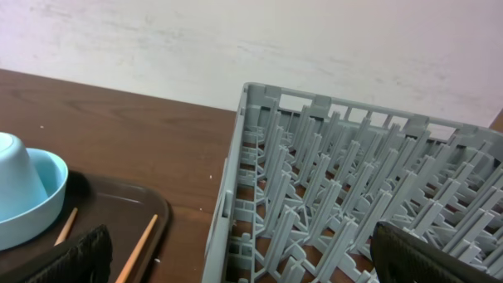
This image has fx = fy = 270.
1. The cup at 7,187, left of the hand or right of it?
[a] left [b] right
[a]
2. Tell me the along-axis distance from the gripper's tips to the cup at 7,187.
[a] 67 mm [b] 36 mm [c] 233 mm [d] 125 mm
[d]
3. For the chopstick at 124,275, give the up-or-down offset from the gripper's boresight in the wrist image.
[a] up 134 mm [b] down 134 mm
[b]
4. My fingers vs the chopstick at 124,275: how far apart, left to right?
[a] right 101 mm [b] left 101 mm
[b]
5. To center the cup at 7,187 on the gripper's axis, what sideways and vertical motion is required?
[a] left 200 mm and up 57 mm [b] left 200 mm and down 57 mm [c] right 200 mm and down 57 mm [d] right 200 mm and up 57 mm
[b]
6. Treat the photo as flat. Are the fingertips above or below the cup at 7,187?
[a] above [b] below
[b]
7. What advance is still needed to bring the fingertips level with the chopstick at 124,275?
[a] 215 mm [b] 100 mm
[b]
